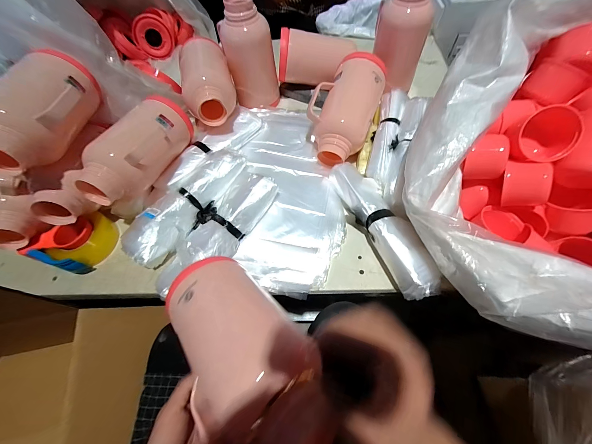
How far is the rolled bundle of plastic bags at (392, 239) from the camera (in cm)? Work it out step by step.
Edge pixels: (342, 163), (430, 296)
Physical span ≈ 32.3 cm
Span in the image = √((430 − 342)² + (296 − 163)²) = 159 px
Focal length ≈ 250 px
Depth = focal length × physical span ÷ span in the image = 250 × 32.3 ÷ 159 = 50.8 cm
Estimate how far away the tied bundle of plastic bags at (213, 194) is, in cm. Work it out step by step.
Edge pixels: (132, 260), (244, 158)
Physical span ≈ 32.4 cm
Span in the image = √((244 − 132)² + (260 − 158)²) = 151 px
Depth = focal length × physical span ÷ span in the image = 250 × 32.4 ÷ 151 = 53.6 cm
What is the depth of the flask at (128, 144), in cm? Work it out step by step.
Edge pixels: (82, 194), (185, 112)
Physical span ≈ 27.9 cm
Span in the image = √((185 − 82)² + (194 − 112)²) = 132 px
Depth = focal length × physical span ÷ span in the image = 250 × 27.9 ÷ 132 = 52.8 cm
